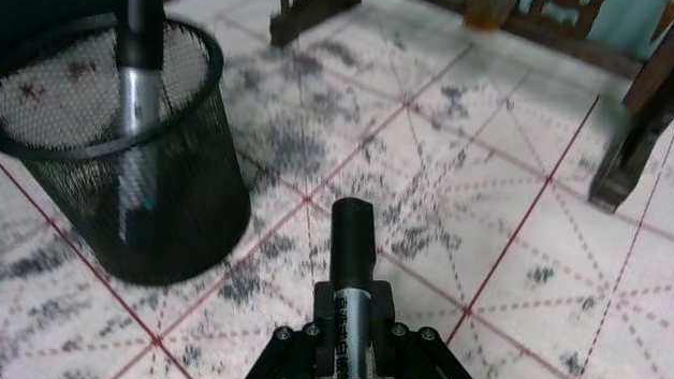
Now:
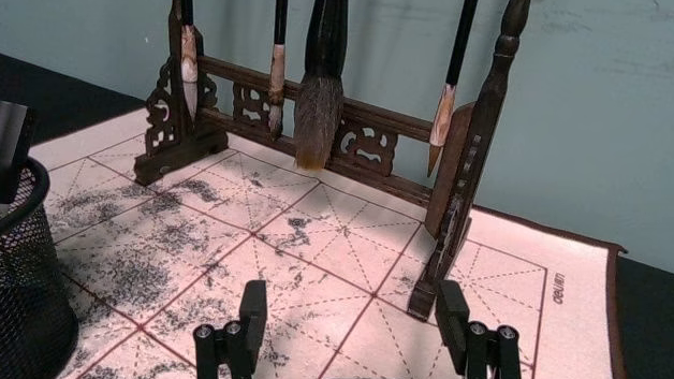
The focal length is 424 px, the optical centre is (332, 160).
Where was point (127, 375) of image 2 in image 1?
[303, 244]
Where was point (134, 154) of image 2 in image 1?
[267, 12]
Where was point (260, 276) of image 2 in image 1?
[419, 151]
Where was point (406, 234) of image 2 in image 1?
[581, 109]
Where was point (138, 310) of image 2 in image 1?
[303, 182]
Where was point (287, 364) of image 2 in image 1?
[460, 247]
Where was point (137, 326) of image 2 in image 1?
[304, 198]
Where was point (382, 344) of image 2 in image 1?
[563, 234]
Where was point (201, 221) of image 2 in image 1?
[347, 89]
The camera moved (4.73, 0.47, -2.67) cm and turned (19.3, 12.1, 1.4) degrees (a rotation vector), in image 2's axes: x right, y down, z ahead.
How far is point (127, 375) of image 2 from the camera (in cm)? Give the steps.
Match in image 1: (303, 244)
Lens distortion: small
With the camera's turn undone = (303, 244) rotated by (-19.3, -12.1, -1.4) degrees = (203, 420)
Disparity in x = 203 - 127 = 76 px
Pixels from centre = 203 - 332 = -129 px
Depth = (focal length * move right - pixels from centre * move ahead) / disparity = (424 * 4.73 - (-129) * (-2.67)) / 76 = (2005.52 - 344.43) / 76 = 1661.09 / 76 = 21.9 cm
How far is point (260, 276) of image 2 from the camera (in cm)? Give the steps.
Match in image 1: (419, 151)
Lens distortion: small
With the camera's turn undone = (419, 151) rotated by (-19.3, -12.1, -1.4) degrees = (331, 296)
Disparity in x = 331 - 260 = 71 px
Pixels from centre = 331 - 332 = -1 px
Depth = (focal length * move right - pixels from centre * move ahead) / disparity = (424 * 4.73 - (-1) * (-2.67)) / 71 = (2005.52 - 2.67) / 71 = 2002.85 / 71 = 28.2 cm
